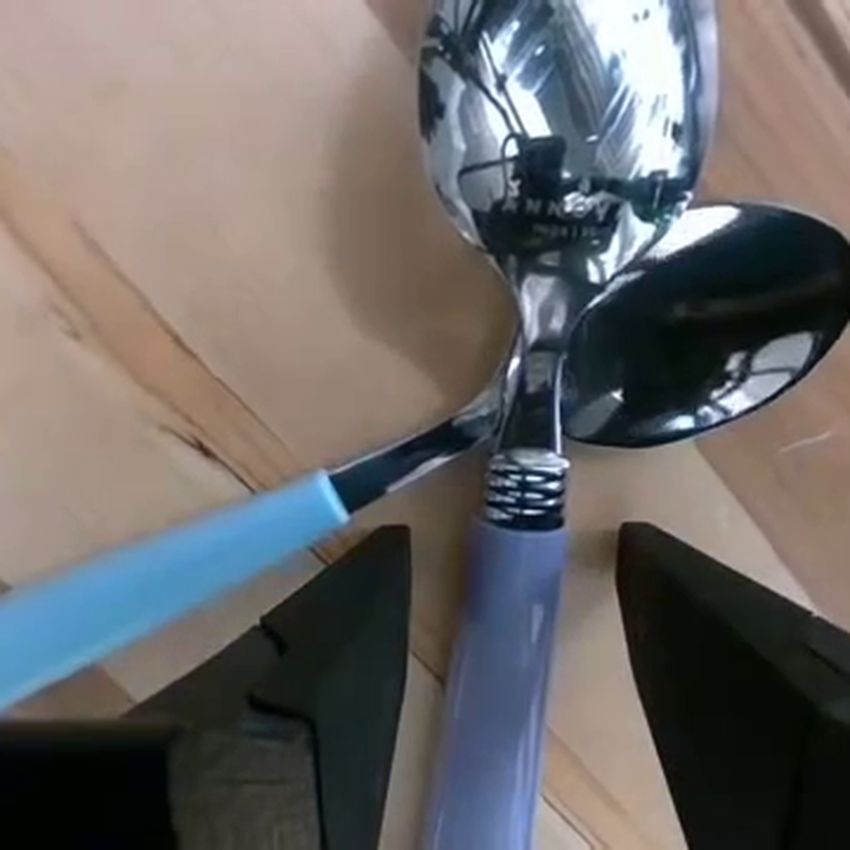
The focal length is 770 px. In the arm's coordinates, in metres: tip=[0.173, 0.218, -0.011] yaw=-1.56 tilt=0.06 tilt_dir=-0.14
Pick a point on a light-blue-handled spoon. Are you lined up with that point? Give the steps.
Light-blue-handled spoon: pixel (79, 603)
Where the gripper would land: (517, 557)
Gap right in the image ≈ -0.061 m
Gap up in the image ≈ -0.005 m
Image right, in the arm's axes = (cos(yaw), sin(yaw)) = (cos(-1.56), sin(-1.56)) = (0.011, -1.000)
Image up, in the arm's axes = (-sin(yaw), cos(yaw)) = (1.000, 0.011)
Move = gap right × image right + gap up × image up = -0.061 × (0.011, -1.000) + (-0.005) × (1.000, 0.011) = (-0.006, 0.061) m
New position = tip + move = (0.173, 0.218) + (-0.006, 0.061) = (0.167, 0.279) m
Length of the move = √((-0.006)² + 0.061²) = 0.061 m
Lined up (within 0.02 m)? 0.061 ≥ 0.02, so no
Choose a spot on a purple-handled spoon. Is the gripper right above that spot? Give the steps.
Purple-handled spoon: pixel (494, 650)
Where the gripper would land: (517, 557)
Gap right in the image ≈ -0.003 m
Gap up in the image ≈ -0.011 m
Image right, in the arm's axes = (cos(yaw), sin(yaw)) = (cos(-1.56), sin(-1.56)) = (0.011, -1.000)
Image up, in the arm's axes = (-sin(yaw), cos(yaw)) = (1.000, 0.011)
Move = gap right × image right + gap up × image up = -0.003 × (0.011, -1.000) + (-0.011) × (1.000, 0.011) = (-0.011, 0.003) m
New position = tip + move = (0.173, 0.218) + (-0.011, 0.003) = (0.162, 0.221) m
Length of the move = √((-0.011)² + 0.003²) = 0.011 m
Lined up (within 0.02 m)? 0.011 < 0.02, so yes
